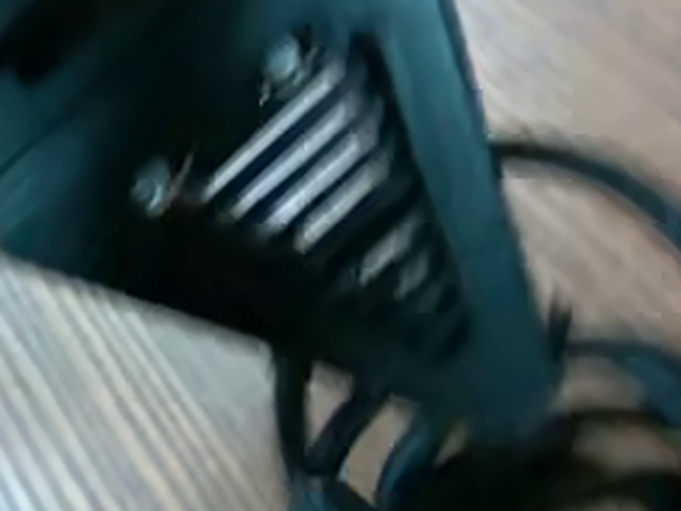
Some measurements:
Given the spot at pixel x=319, y=311 and the spot at pixel x=101, y=358, return the one closer to the camera.
Answer: The spot at pixel x=319, y=311
Given the spot at pixel x=247, y=383 and the spot at pixel x=135, y=247, return the one closer to the camera.
Answer: The spot at pixel x=135, y=247
Given the spot at pixel x=168, y=68 and the spot at pixel x=124, y=490, return the one closer to the camera.
Answer: The spot at pixel x=168, y=68
Distance of the spot at pixel x=124, y=216 from the lens?
Answer: 10.6 cm
The spot at pixel x=124, y=490 from the spot at pixel x=135, y=247, distance?
Answer: 20.5 cm
How far is the spot at pixel x=247, y=383 away from the spot at pixel x=124, y=216?
Answer: 19.5 cm
